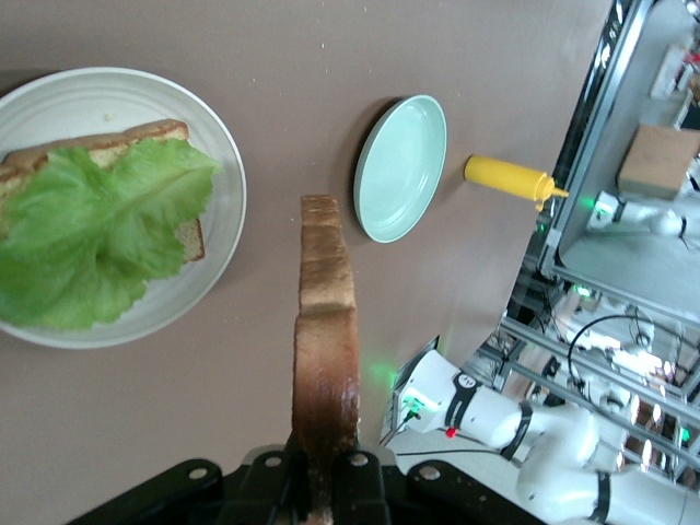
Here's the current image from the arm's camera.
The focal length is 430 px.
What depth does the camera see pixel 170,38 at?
29.6 centimeters
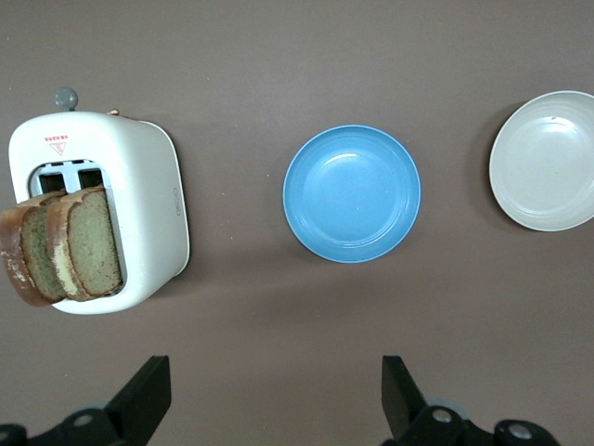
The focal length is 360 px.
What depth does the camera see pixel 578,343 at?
58.2 centimeters
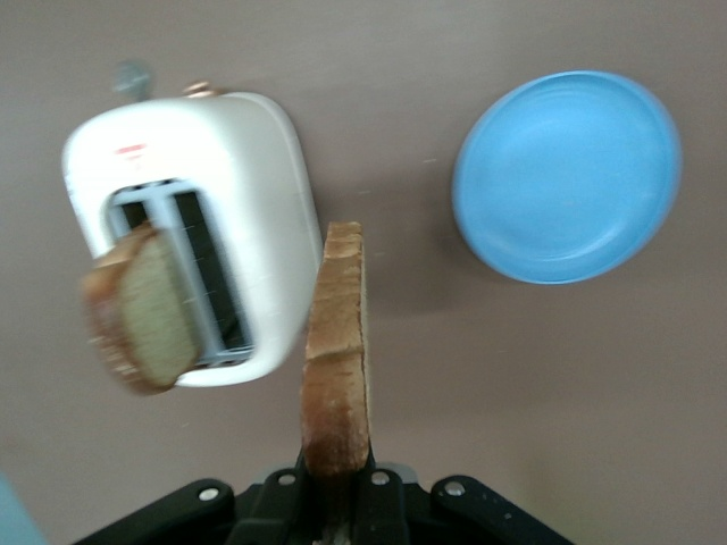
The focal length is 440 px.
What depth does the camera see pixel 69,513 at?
68.6 centimeters
